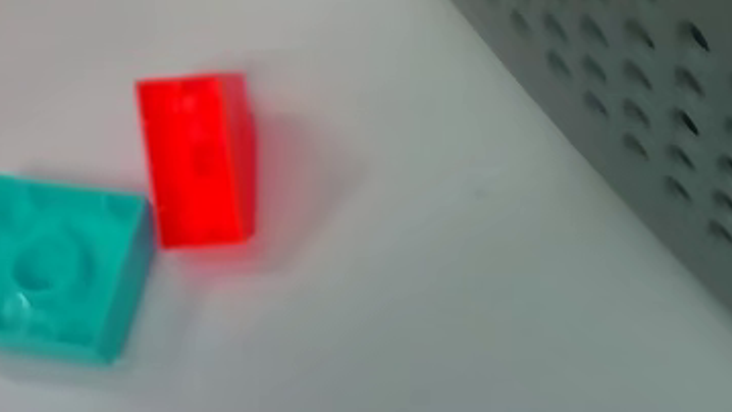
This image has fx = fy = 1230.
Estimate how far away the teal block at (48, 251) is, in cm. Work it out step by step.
Real size ≈ 3.3 cm
Opposite edges: (29, 356), (62, 184)
Apparent size = √((62 − 29)² + (356 − 184)²) = 175 px
Distance from the camera = focal length × real size ÷ apparent size = 1230 × 3.3 ÷ 175 = 23.2 cm
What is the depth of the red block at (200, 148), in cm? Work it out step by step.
Real size ≈ 3.2 cm
Opposite edges: (191, 75), (214, 247)
Apparent size = √((214 − 191)² + (247 − 75)²) = 174 px
Distance from the camera = focal length × real size ÷ apparent size = 1230 × 3.2 ÷ 174 = 22.6 cm
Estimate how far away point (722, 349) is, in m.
0.223
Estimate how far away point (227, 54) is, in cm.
25.8
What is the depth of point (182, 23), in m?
0.262
